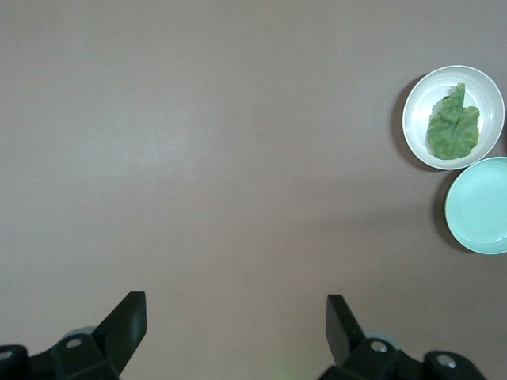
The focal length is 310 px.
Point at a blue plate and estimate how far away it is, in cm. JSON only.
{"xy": [476, 201], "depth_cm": 62.0}
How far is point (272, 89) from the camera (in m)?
0.61
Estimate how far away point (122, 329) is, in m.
0.12
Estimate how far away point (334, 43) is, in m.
0.60
